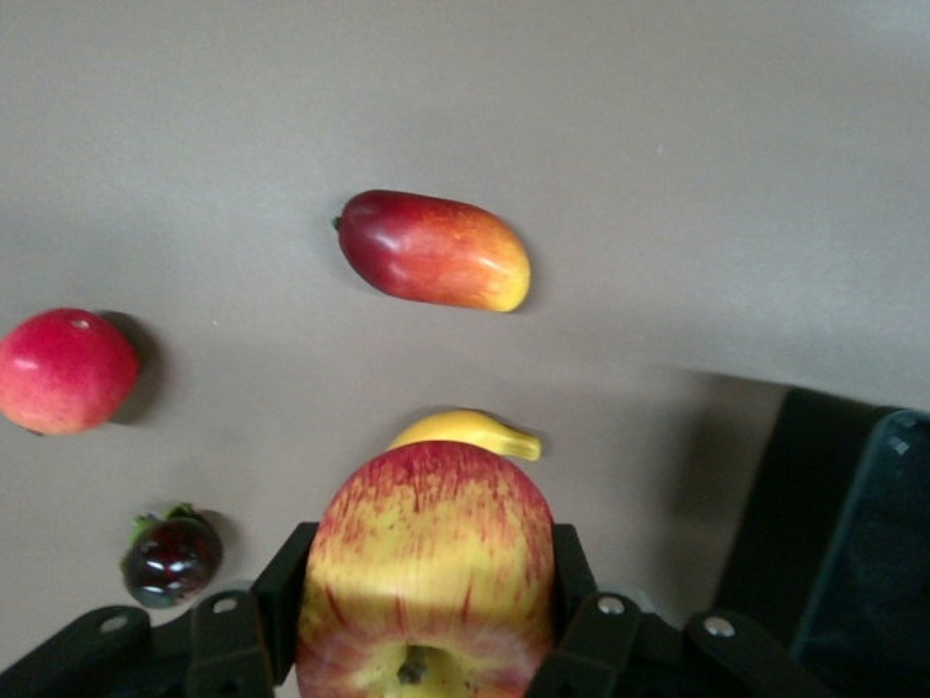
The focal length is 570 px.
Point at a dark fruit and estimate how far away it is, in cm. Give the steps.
Position in the image: (172, 557)
Edges: (161, 518), (182, 604)
Size in pixels = sqrt((182 - 161)^2 + (604 - 518)^2) = 89 px
True size ≈ 5.9 cm
Depth = focal length * true size / size in pixels = 570 * 5.9 / 89 = 37.8 cm
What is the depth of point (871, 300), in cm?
37.2
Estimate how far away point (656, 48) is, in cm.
35.4
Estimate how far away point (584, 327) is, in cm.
38.1
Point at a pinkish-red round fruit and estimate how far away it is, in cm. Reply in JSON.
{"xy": [60, 372], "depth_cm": 33.0}
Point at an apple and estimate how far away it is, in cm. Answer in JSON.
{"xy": [425, 560], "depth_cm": 12.0}
